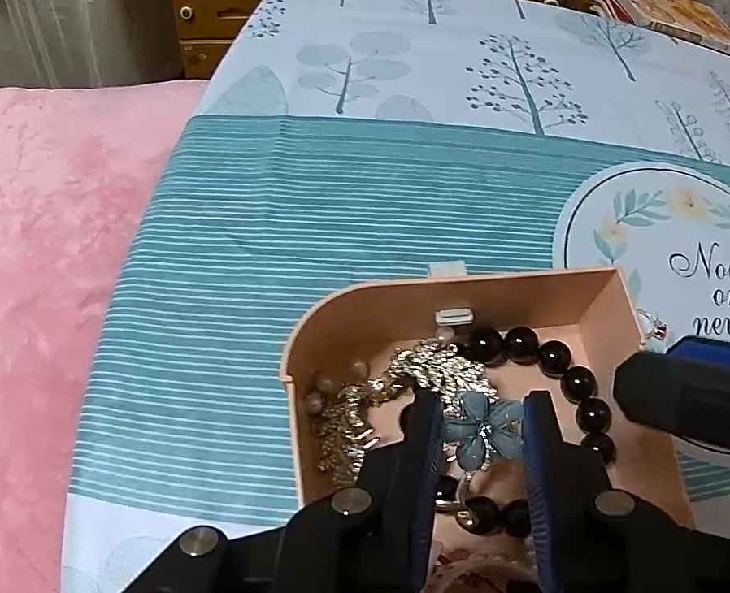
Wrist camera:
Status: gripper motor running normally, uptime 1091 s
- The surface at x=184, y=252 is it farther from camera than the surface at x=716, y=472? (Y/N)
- Y
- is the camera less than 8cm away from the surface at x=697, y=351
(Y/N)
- N
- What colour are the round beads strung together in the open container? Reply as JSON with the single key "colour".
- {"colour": "black"}
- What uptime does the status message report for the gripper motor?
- The gripper motor's reported uptime is 1091 s.
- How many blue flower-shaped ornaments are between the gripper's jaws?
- Just one
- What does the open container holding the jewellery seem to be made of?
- Plastic
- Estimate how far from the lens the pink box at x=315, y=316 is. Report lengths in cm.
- 17cm
